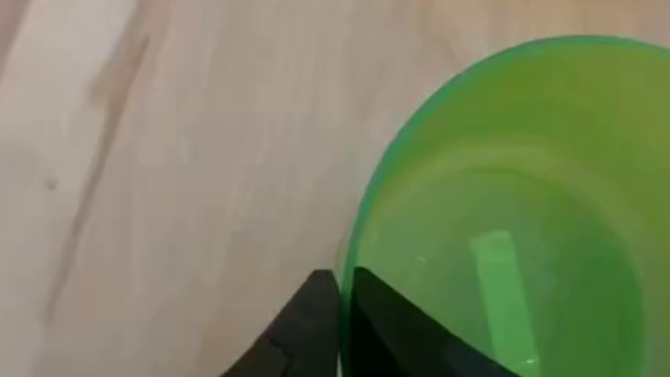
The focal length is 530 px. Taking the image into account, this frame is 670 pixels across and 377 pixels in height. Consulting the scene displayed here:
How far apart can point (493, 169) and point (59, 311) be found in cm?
13.1

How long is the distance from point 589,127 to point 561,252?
0.034m

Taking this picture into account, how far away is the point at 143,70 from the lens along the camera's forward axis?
0.174 meters

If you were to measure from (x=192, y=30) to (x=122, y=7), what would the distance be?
28 millimetres

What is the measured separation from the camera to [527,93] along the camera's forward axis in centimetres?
12.7

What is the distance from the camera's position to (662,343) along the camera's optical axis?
14.4cm

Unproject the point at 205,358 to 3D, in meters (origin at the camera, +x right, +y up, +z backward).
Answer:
(-0.038, -0.049, -0.148)

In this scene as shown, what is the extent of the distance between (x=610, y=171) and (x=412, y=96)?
6.3 centimetres

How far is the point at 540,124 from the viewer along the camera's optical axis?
135 mm

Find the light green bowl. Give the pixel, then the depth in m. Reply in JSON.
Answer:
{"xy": [540, 262], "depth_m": 0.147}

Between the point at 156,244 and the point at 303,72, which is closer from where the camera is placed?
the point at 156,244

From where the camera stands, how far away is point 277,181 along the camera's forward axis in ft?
0.541

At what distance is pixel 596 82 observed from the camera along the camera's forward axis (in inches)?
4.94

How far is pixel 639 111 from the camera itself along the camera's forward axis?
13.0 cm

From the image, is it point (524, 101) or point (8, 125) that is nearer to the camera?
point (524, 101)

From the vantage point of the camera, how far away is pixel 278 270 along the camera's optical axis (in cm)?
15.7

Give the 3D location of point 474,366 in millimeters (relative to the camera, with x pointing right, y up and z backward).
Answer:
(17, -22, -66)

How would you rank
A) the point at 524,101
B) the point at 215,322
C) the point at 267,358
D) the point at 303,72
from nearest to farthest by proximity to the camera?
the point at 267,358 → the point at 524,101 → the point at 215,322 → the point at 303,72
